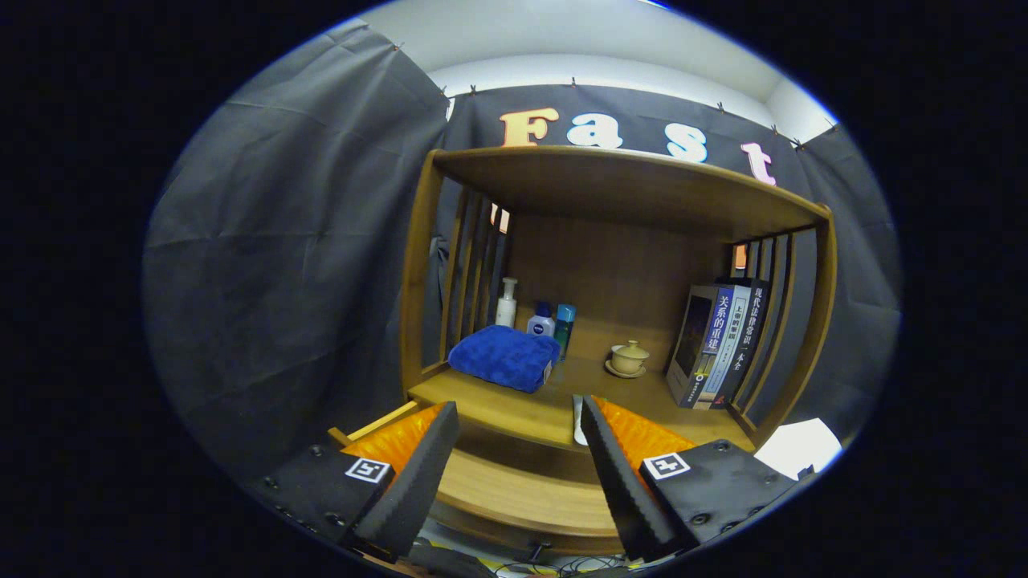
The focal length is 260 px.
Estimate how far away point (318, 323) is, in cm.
65.7
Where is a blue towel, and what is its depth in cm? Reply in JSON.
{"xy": [504, 356], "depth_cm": 46.5}
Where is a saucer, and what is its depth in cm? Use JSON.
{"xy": [608, 366], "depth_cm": 54.5}
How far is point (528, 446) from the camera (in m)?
0.394
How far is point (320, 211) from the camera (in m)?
0.627
